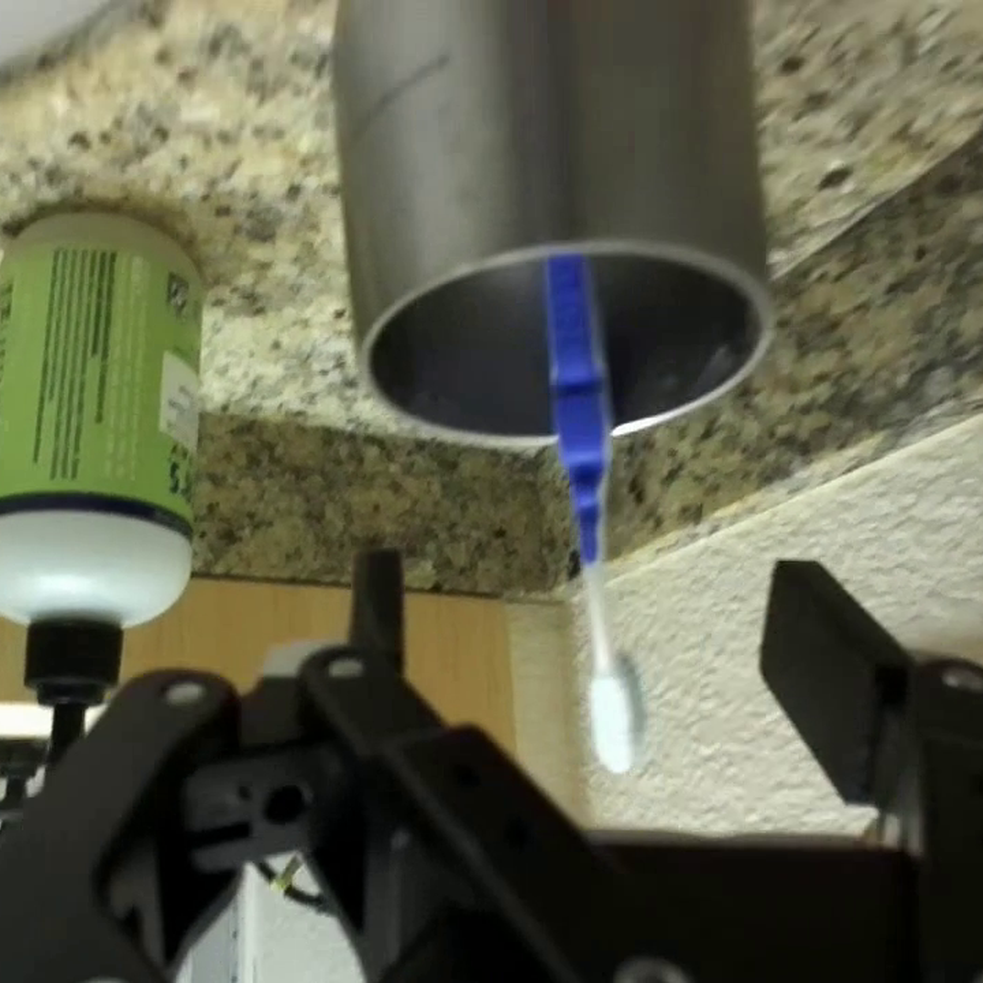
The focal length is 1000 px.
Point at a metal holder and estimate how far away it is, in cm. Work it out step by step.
Location: (470, 164)
Edges: (344, 227), (764, 197)
Size in the image = √((764 - 344)² + (227 - 197)²) = 421 px
True size ≈ 7.8 cm
Depth = focal length · true size / size in the image = 1000 · 7.8 / 421 = 18.5 cm
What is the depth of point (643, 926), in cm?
7.4
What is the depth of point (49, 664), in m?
0.285
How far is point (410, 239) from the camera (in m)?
0.179
